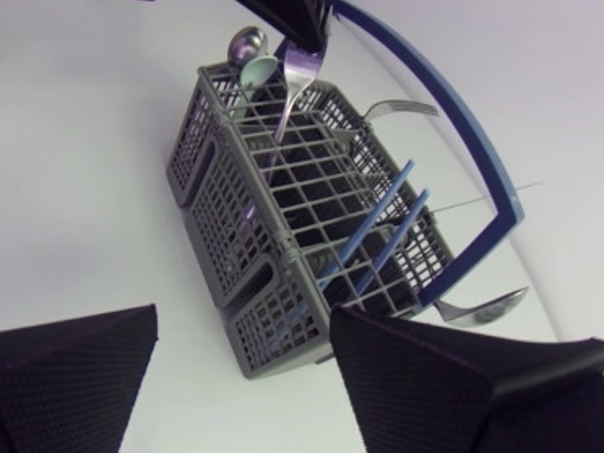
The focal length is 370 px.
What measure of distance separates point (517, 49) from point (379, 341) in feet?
2.51

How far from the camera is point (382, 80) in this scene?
0.79 metres

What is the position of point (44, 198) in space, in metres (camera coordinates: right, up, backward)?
(-0.212, 0.022, -0.252)

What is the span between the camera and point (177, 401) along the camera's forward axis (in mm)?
227

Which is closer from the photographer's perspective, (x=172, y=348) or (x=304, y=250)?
(x=304, y=250)

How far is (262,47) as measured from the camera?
0.26 m

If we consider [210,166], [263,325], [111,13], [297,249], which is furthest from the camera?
[111,13]

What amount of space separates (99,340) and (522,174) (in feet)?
2.50

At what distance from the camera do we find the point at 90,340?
64 mm

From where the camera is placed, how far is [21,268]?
0.699ft

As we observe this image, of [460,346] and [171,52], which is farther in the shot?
[171,52]

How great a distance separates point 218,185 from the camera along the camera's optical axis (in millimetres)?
254

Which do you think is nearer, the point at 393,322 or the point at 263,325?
the point at 393,322

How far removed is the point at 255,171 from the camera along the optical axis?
0.707 ft

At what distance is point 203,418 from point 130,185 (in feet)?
0.68

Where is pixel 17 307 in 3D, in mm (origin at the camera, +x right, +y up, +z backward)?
(-196, -60, -197)

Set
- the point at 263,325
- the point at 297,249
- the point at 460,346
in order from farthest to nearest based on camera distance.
the point at 263,325 → the point at 297,249 → the point at 460,346

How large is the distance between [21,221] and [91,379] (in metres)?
0.24

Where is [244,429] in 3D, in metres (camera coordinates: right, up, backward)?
(-0.038, -0.149, -0.239)

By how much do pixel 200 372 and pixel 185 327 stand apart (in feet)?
0.12

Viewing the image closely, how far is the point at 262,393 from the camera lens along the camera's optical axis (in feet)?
0.86

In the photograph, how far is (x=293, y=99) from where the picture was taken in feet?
0.80

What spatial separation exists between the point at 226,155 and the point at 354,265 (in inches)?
4.34
